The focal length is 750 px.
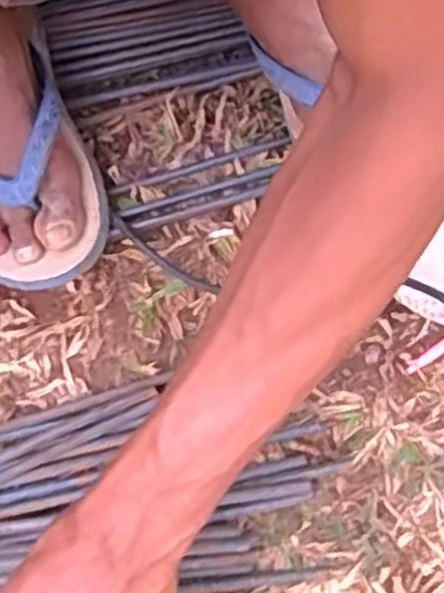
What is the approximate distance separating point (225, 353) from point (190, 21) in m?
0.350

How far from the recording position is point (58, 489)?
533 millimetres

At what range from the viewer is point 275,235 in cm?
33.0

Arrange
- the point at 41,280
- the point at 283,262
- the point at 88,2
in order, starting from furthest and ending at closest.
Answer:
the point at 88,2, the point at 41,280, the point at 283,262

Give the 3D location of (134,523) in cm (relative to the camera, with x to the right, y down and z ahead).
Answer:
(-3.8, 10.3, 38.2)

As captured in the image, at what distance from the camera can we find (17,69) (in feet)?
1.735

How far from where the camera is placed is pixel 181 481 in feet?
1.217

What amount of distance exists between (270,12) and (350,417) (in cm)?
28.6

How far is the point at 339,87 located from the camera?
30.5 cm

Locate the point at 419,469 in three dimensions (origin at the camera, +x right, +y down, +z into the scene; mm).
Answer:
(136, 116, 521)

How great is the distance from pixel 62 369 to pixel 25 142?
0.522 feet

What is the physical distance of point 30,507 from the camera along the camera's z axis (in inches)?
20.82

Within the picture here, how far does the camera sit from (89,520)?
0.394m

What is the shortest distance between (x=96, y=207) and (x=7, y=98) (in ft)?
0.313

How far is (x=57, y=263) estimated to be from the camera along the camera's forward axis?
0.536m

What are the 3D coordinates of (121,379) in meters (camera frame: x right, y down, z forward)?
(-0.067, 0.055, 0.554)

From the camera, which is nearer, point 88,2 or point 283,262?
point 283,262

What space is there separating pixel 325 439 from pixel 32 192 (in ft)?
0.863

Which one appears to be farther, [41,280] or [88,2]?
[88,2]

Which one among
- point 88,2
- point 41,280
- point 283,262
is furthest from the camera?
point 88,2

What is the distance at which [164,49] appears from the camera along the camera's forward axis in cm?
60.5

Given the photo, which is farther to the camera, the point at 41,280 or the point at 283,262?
the point at 41,280

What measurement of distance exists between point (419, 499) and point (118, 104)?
1.228 ft
